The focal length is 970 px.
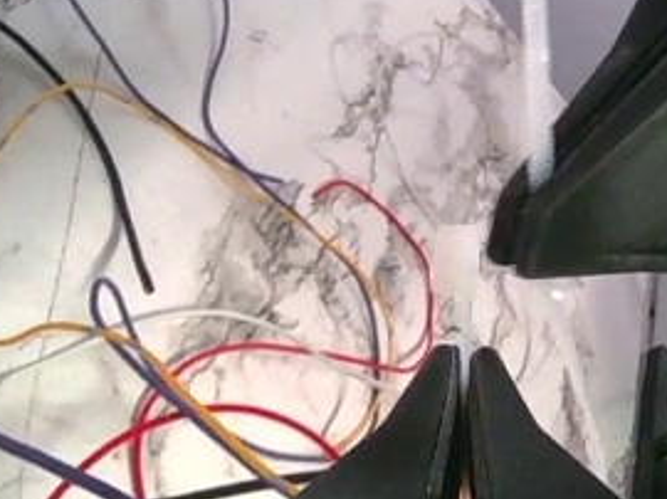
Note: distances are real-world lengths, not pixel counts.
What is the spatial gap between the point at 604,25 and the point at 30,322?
53.5cm

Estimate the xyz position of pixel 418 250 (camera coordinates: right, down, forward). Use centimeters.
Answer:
(3.7, 0.1, 41.1)

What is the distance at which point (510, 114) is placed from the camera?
1.818 ft

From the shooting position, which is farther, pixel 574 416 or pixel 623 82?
pixel 574 416

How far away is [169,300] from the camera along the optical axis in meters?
0.30

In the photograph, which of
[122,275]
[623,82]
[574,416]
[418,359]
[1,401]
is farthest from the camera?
[574,416]

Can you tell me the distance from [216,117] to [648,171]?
218 millimetres

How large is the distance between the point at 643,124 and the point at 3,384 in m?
0.17

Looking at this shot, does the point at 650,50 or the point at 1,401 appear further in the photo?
the point at 1,401

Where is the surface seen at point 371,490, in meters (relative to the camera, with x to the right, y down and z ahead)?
(0.004, 0.022, 0.090)

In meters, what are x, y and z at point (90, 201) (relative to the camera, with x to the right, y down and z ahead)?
(-0.069, -0.014, 0.293)

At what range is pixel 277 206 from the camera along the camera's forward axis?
356mm

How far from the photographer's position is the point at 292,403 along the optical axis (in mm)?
314

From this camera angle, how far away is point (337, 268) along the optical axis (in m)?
0.37

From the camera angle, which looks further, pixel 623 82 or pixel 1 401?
pixel 1 401

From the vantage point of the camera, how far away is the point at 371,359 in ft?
1.17

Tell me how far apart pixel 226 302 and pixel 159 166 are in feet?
0.16

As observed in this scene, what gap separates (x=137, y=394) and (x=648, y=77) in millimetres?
169

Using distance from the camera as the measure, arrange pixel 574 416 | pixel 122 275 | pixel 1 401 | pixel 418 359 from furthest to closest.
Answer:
pixel 574 416 → pixel 418 359 → pixel 122 275 → pixel 1 401

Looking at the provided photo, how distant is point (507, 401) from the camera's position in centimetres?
11.7

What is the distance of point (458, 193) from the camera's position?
0.46 metres

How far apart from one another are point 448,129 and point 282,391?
0.711 ft

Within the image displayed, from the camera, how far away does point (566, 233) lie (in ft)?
0.51
